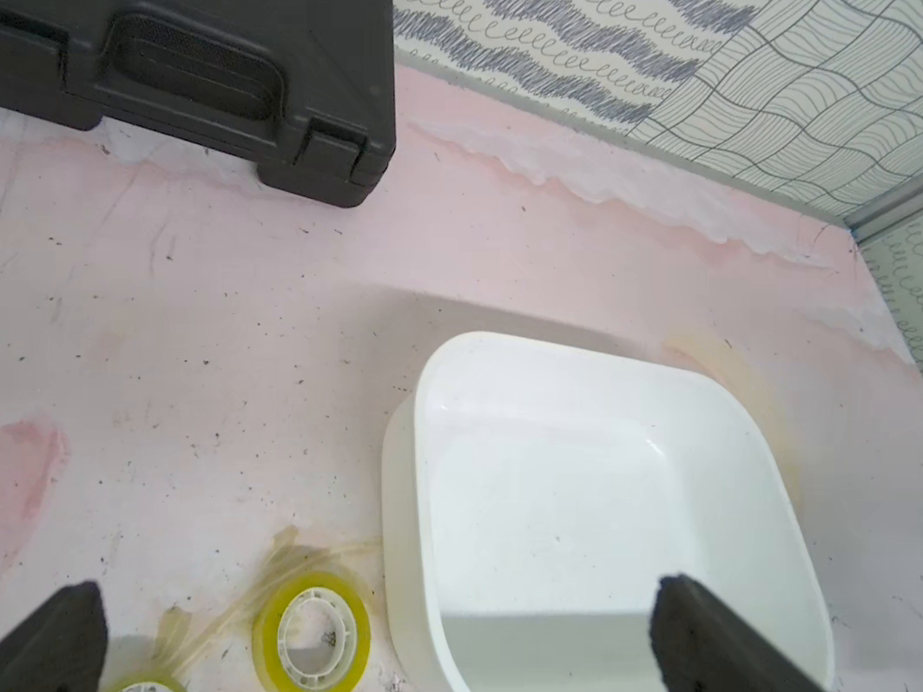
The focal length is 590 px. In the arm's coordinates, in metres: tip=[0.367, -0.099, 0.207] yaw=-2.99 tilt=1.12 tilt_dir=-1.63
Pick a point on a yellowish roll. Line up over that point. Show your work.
Yellowish roll: pixel (311, 634)
Going straight down, the gripper lands at: (195, 681)
Offset right in the image ≈ 0.048 m
Offset up in the image ≈ 0.018 m
Image right, in the arm's axes = (cos(yaw), sin(yaw)) = (cos(-2.99), sin(-2.99)) = (-0.989, -0.151)
Image up, in the arm's axes = (-sin(yaw), cos(yaw)) = (0.151, -0.989)
Move = offset right · image right + offset up · image up = 0.048 · (-0.989, -0.151) + 0.018 · (0.151, -0.989) = (-0.045, -0.025) m
Goal = tip + move = (0.367, -0.099) + (-0.045, -0.025) = (0.322, -0.124) m
Length of the move = √((-0.045)² + (-0.025)²) = 0.051 m
Lined up before the move (within 0.02 m)? 0.051 ≥ 0.02, so no
